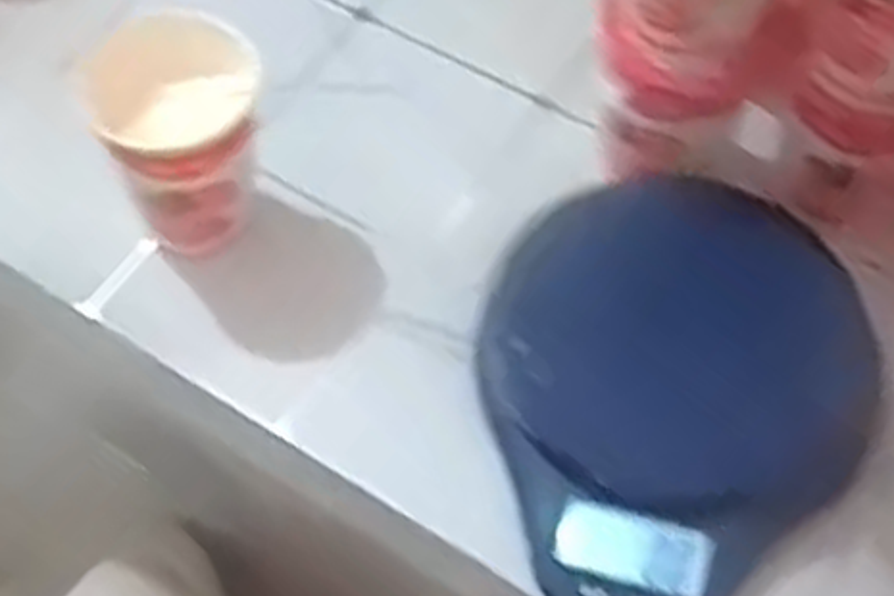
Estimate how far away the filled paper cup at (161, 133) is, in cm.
56.3
